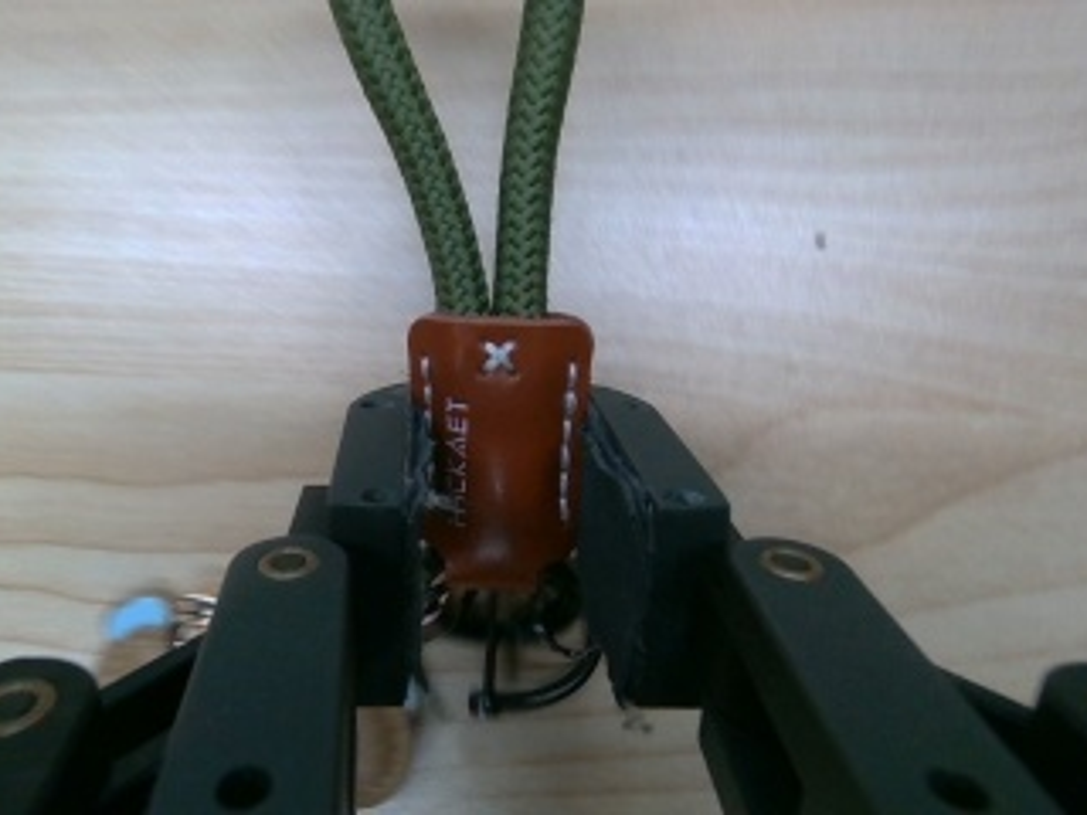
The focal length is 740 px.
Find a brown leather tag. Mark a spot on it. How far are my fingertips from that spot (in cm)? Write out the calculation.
Where the fingertips would meet: pixel (495, 450), depth ≈ 11.2 cm
Brown leather tag: pixel (494, 365), depth ≈ 8.6 cm
Ahead = object depth − fingertip depth = 8.6 − 11.2 = -2.6 cm
Right of the fingertips ≈ -0.2 cm
Down from the fingertips ≈ -1.1 cm
Distance = √(ahead² + right² + down²) = √((-2.6)² + (-0.2)² + (-1.1)²) = 2.8 cm
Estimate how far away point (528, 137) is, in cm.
8.6
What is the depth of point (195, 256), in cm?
12.7
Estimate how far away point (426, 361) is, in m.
0.089
